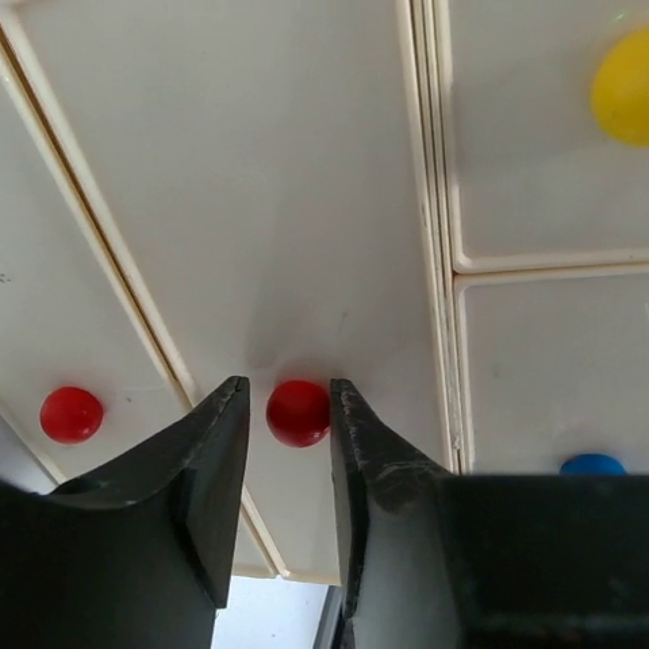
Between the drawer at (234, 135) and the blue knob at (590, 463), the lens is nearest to the drawer.
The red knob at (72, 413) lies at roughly 6.7 inches from the camera.
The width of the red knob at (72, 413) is 0.7 inches.
